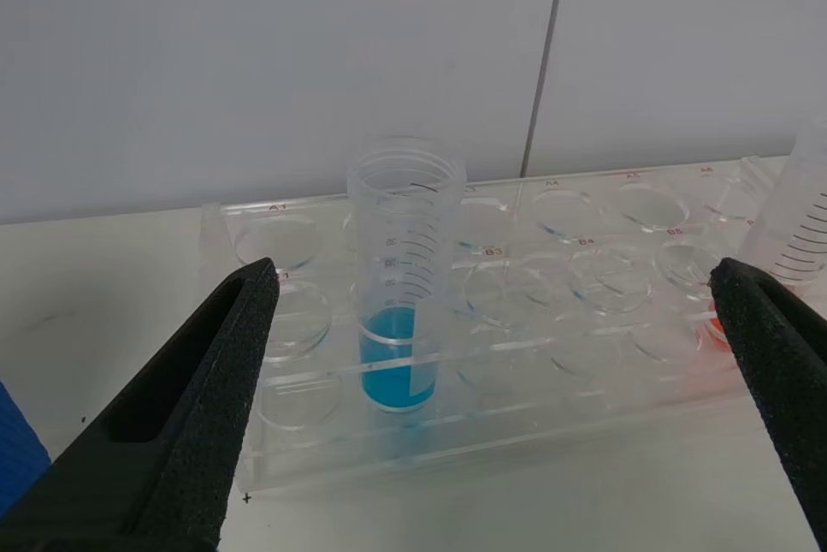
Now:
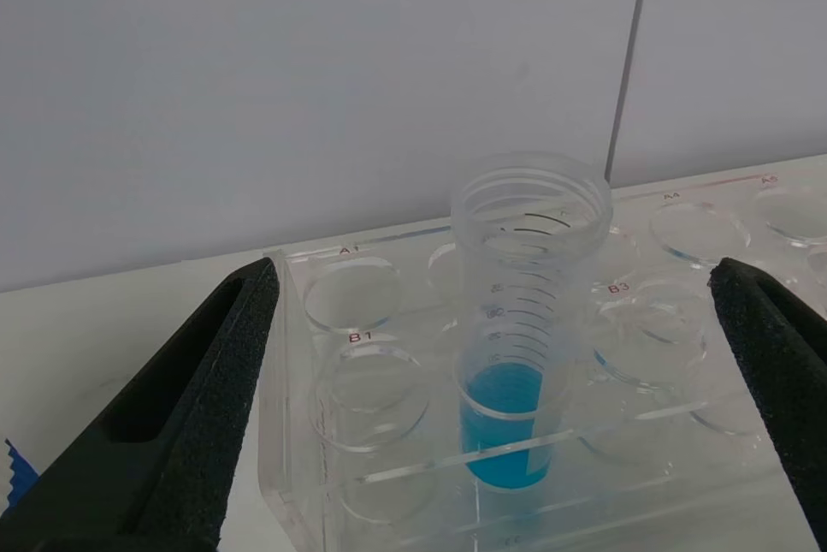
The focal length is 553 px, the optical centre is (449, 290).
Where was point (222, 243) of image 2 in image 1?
[167, 199]
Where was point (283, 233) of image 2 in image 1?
[218, 193]
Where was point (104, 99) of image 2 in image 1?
[61, 56]
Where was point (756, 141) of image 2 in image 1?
[655, 146]
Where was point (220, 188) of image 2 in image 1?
[167, 148]
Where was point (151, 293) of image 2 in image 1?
[96, 241]
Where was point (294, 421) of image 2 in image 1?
hidden
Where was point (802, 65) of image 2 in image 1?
[694, 83]
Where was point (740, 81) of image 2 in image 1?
[640, 92]
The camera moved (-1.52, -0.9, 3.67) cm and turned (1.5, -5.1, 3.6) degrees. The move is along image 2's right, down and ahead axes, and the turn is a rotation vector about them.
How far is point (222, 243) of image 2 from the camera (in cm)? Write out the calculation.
Match in image 1: (167, 199)
Lens distortion: small
Corrected for the turn = (167, 199) rotated by (-1.5, 5.1, -3.6) degrees = (223, 233)
Parallax in y = 233 - 243 = -10 px
Pixels from centre = 233 - 290 = -57 px
Depth = (focal length * move down - pixels from centre * move ahead) / parallax = (553 * (-0.9) - (-57) * 3.67) / (-10) = (-497.7 - (-209.19)) / (-10) = -288.51 / (-10) = 28.9 cm
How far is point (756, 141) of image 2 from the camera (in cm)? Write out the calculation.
Match in image 1: (655, 146)
Lens distortion: small
Corrected for the turn = (655, 146) rotated by (-1.5, 5.1, -3.6) degrees = (702, 142)
Parallax in x = 702 - 756 = -54 px
Pixels from centre = 702 - 449 = 253 px
Depth = (focal length * move right - pixels from centre * move ahead) / parallax = (553 * (-1.52) - 253 * 3.67) / (-54) = (-840.56 - 928.51) / (-54) = -1769.07 / (-54) = 32.8 cm
